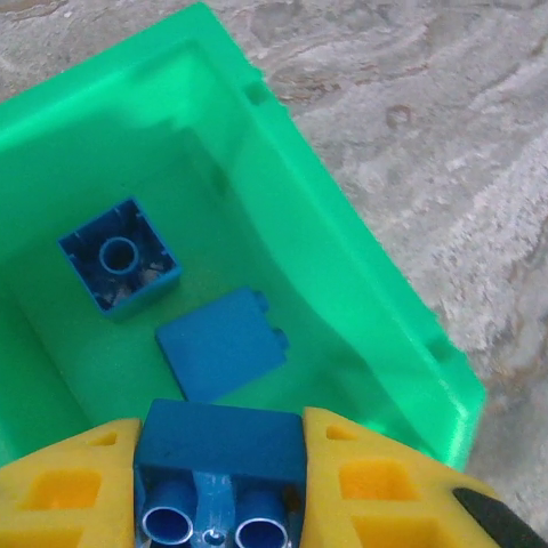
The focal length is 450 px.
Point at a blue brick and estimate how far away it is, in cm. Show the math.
Location: (223, 345)
Edges: (173, 370), (268, 323)
Apparent span = √((268 - 173)² + (370 - 323)²) = 106 px
True span ≈ 3.8 cm
Distance = focal length × true span / apparent span = 450 × 3.8 / 106 = 16.1 cm
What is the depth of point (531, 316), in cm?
20.6
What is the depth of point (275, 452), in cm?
7.5
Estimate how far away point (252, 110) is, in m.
0.13
